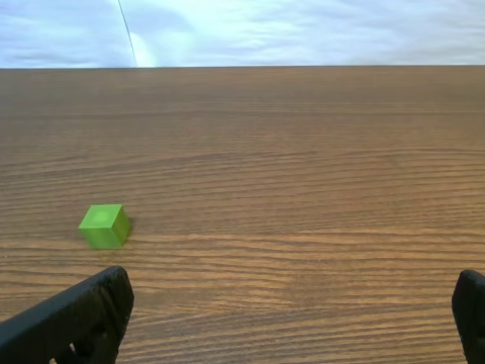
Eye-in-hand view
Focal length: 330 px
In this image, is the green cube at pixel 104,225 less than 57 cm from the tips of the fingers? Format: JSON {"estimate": true}
